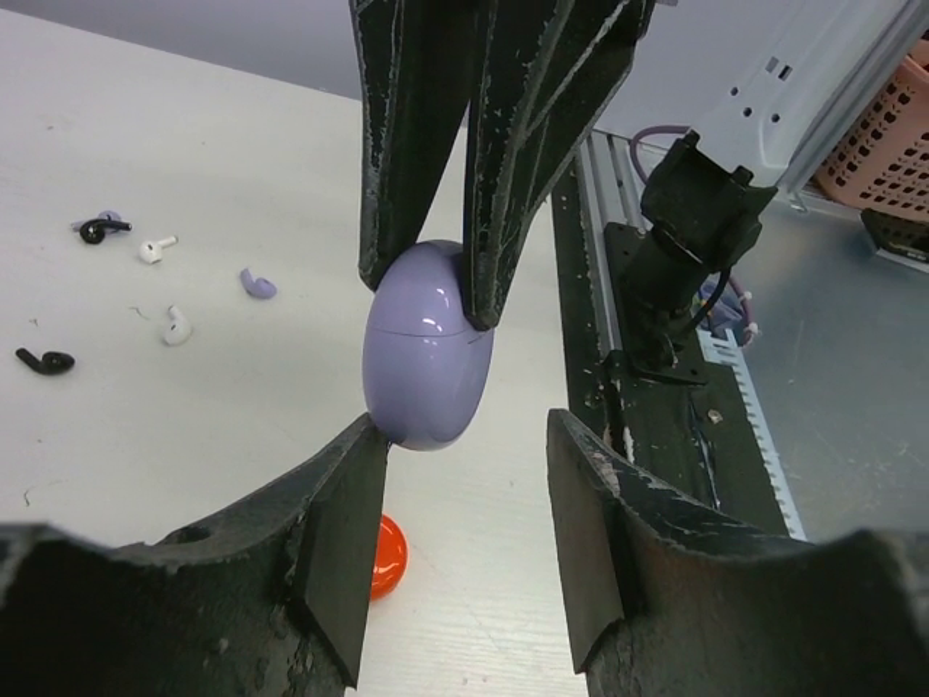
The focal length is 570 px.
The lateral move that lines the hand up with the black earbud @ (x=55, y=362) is 24.4 centimeters to the left.
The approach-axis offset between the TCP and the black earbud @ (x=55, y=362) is 12.7 centimeters.
